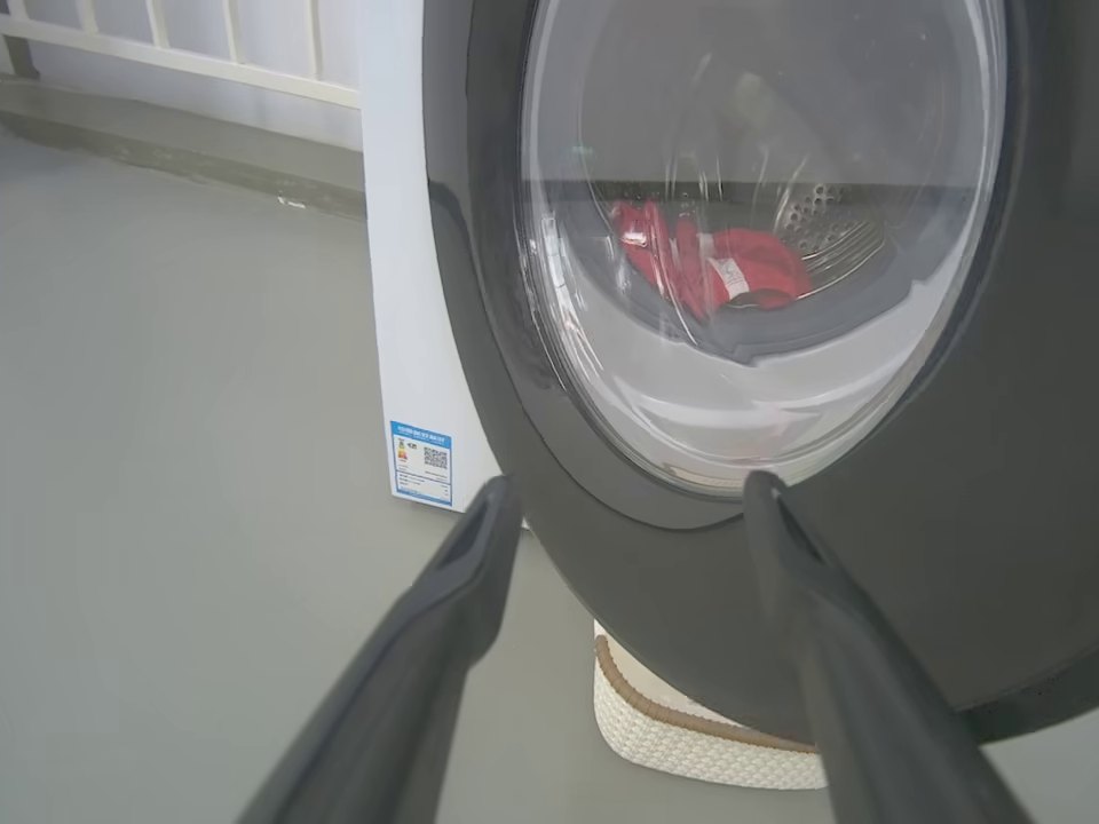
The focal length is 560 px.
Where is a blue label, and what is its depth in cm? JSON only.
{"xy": [423, 464], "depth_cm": 60.7}
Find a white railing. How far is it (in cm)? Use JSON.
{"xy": [187, 46], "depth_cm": 101.2}
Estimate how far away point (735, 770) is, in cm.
46.2
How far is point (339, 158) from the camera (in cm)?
111.2
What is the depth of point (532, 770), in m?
0.475
